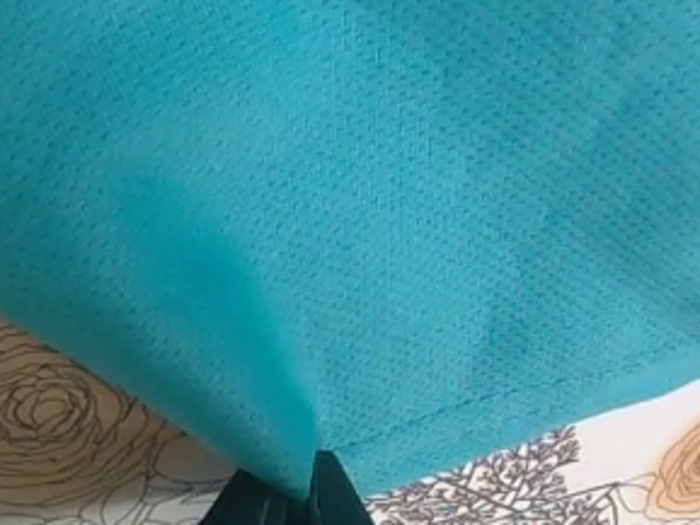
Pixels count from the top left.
Prompt: what depth is the spot at pixel column 318, row 255 at
Response: ~12.7 cm.

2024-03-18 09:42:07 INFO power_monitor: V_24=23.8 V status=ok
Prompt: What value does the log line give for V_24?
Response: 23.8 V

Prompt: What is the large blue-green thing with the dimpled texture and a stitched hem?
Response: It is a piece of fabric, such as a cloth or garment.

Prompt: depth of the teal cloth at column 345, row 204
Response: ~12.4 cm.

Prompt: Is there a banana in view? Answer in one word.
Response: No

Prompt: Distance of the spot at pixel column 594, row 175 from the lens?
Response: ~13.4 cm.

Prompt: What depth does the camera see the spot at pixel column 643, row 199 at?
Response: ~13.8 cm.

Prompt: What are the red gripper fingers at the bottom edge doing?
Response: They're black, and they're pinching fabric.

